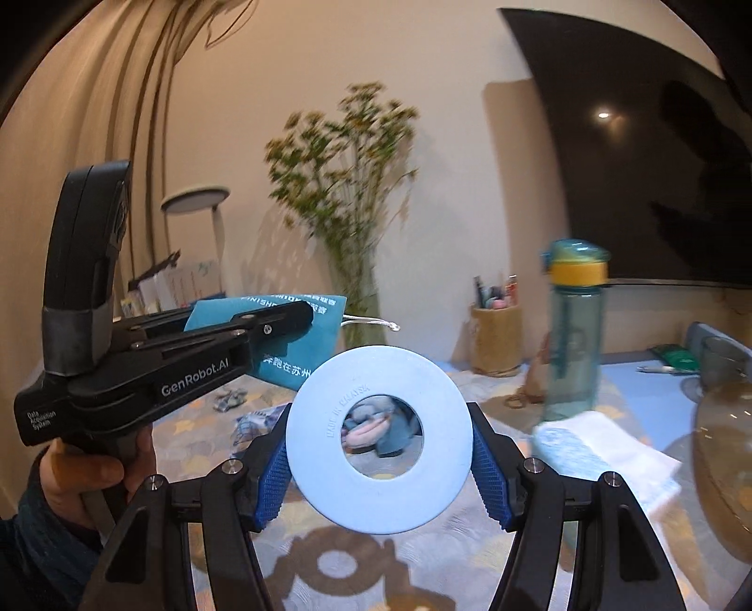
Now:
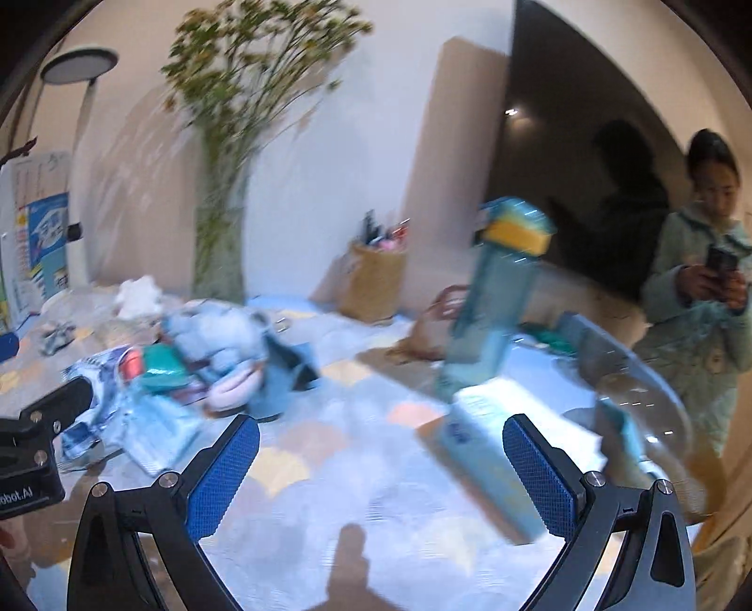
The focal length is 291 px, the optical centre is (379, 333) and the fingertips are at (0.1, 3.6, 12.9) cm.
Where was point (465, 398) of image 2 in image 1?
[544, 431]
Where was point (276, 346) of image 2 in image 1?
[396, 401]
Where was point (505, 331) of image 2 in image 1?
[598, 363]
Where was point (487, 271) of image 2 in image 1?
[569, 311]
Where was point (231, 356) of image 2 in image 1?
[367, 410]
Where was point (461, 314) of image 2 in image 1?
[553, 356]
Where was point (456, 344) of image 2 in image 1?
[552, 384]
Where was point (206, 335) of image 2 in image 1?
[346, 394]
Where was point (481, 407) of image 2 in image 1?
[554, 438]
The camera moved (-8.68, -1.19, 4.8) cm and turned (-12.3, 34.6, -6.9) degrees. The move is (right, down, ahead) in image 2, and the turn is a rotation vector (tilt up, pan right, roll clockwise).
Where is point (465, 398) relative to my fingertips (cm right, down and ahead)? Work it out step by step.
In image 1: (544, 431)
Lens distortion: too large to triangulate
Depth by eye ≈ 22.4 cm
Right of the camera ≈ 7.0 cm
Down from the camera ≈ 5.3 cm
Offset = (right, down, depth) - fingertips = (7.0, 5.3, 22.4) - (0.1, 3.6, 12.9) = (6.9, 1.7, 9.5) cm
Between the fingers? no
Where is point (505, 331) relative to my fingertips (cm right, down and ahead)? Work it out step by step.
In image 1: (598, 363)
Lens distortion: too large to triangulate
Depth by eye ≈ 26.2 cm
Right of the camera ≈ 12.2 cm
Down from the camera ≈ -0.2 cm
Offset = (right, down, depth) - fingertips = (12.2, -0.2, 26.2) - (0.1, 3.6, 12.9) = (12.1, -3.8, 13.3) cm
Between the fingers? no
